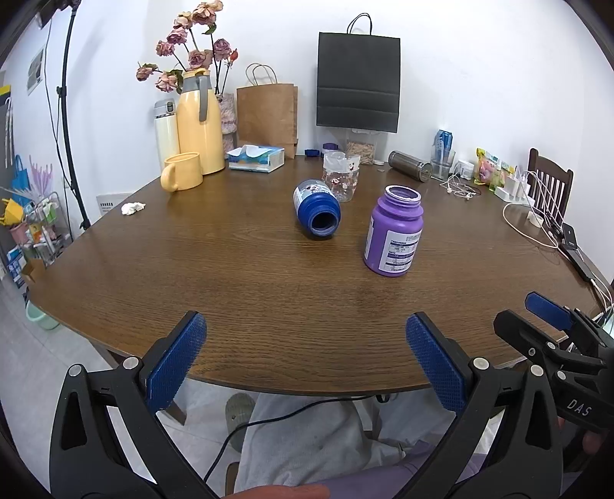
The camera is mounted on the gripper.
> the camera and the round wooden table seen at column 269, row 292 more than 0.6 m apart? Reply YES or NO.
NO
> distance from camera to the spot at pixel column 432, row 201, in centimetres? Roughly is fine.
53 cm
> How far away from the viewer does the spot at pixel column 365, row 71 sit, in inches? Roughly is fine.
22 in
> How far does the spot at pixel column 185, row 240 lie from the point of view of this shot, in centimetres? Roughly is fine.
34 cm
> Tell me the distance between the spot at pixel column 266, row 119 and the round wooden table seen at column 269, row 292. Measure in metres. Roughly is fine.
0.68 m
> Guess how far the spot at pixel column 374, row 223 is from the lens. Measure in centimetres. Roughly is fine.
27 cm
